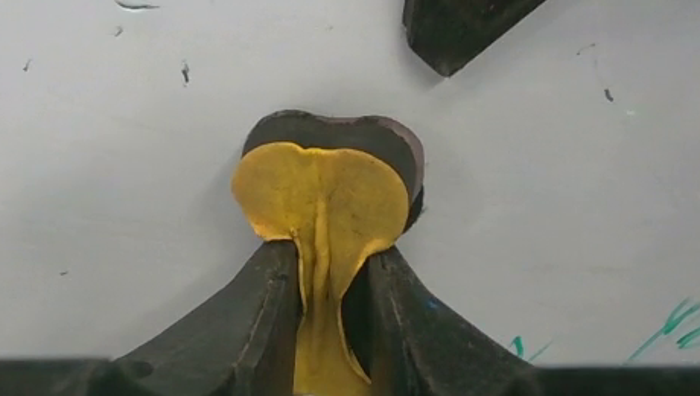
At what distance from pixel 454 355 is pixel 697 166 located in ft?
0.390

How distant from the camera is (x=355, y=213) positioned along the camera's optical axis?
12.5 centimetres

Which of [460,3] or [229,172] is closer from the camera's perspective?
[460,3]

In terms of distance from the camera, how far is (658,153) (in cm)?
16.3

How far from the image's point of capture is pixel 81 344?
0.168 meters

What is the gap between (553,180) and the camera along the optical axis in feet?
0.533

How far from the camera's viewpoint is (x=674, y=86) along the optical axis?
0.152 meters

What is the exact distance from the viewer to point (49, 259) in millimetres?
150

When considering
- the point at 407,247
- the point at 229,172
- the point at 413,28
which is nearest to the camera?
the point at 413,28

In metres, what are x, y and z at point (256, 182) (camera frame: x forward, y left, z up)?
(0.127, 0.018, 0.003)

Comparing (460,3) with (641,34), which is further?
(641,34)

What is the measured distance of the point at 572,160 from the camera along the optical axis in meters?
0.160

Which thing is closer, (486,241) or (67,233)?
(67,233)

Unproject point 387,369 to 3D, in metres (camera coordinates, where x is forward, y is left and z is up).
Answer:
(0.083, -0.005, -0.021)

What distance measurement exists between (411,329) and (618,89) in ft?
0.294

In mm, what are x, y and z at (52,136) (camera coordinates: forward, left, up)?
(131, 60, 12)

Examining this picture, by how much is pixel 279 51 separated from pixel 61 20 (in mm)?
40

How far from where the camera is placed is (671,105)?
6.10 inches

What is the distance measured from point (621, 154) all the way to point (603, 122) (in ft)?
0.041

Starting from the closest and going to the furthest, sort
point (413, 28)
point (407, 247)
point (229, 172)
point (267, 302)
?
1. point (267, 302)
2. point (413, 28)
3. point (229, 172)
4. point (407, 247)

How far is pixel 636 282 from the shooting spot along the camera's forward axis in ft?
0.632

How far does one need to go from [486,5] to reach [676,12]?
0.050 meters

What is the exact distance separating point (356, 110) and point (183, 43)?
0.125 ft
